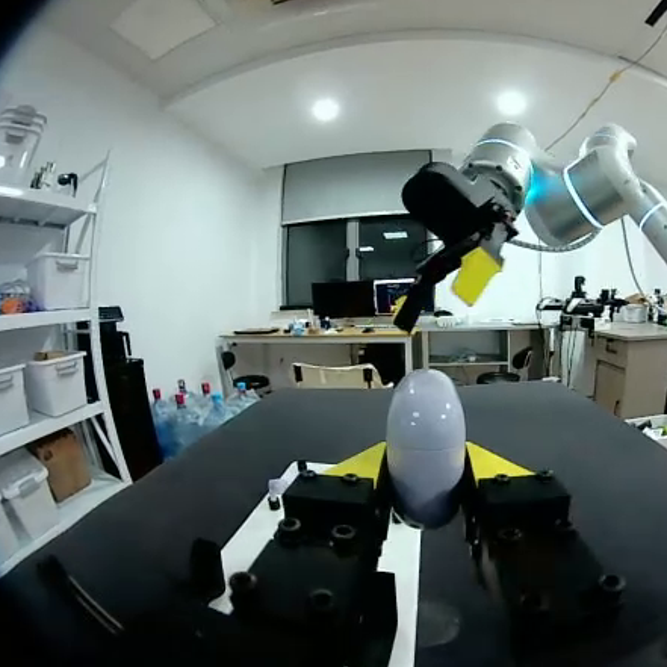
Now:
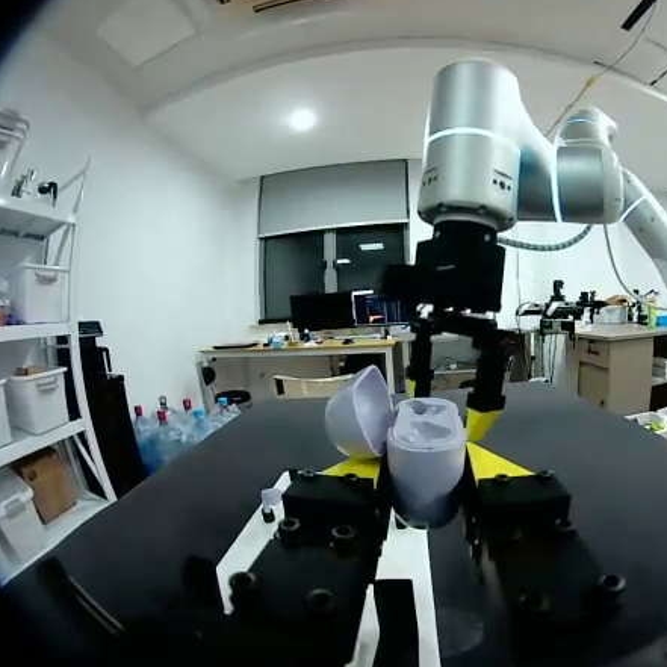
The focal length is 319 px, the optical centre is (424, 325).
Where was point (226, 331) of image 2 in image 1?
[247, 316]
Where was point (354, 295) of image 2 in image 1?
[376, 284]
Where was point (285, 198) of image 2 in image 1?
[308, 186]
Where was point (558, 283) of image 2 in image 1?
[580, 279]
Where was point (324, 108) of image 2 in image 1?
[347, 98]
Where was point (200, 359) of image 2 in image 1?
[220, 343]
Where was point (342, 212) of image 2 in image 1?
[366, 201]
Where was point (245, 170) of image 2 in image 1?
[268, 158]
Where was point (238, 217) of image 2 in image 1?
[261, 204]
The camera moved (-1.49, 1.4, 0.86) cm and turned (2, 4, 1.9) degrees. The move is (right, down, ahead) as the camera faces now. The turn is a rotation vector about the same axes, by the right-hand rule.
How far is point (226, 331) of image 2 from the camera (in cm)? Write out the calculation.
In image 1: (247, 316)
Lens distortion: too large to triangulate
Estimated depth ≈ 263.1 cm
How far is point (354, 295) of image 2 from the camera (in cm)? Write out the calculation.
In image 1: (376, 284)
Lens distortion: small
Corrected for the turn = (376, 284) rotated by (-2, -4, -1.9) degrees = (352, 297)
Shift in x = 352 - 354 = -2 px, too small to triangulate
Estimated depth ≈ 262.2 cm
